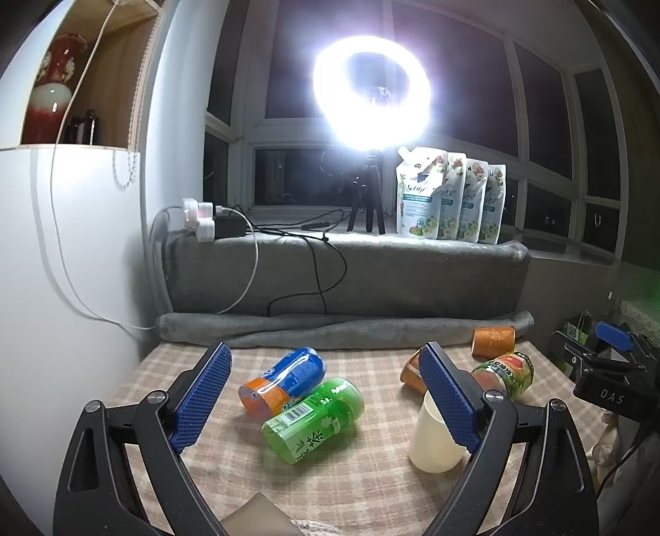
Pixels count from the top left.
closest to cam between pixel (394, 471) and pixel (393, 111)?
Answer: pixel (394, 471)
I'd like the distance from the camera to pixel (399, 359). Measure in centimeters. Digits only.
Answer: 42.6
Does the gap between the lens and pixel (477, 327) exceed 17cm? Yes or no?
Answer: yes
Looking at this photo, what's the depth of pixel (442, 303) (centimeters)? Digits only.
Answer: 48.1
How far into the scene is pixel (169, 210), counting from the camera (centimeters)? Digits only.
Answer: 50.8
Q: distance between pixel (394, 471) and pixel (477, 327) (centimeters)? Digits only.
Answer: 32.0
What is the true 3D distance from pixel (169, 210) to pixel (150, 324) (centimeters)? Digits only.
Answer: 26.6
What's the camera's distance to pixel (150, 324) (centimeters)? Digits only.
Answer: 45.5
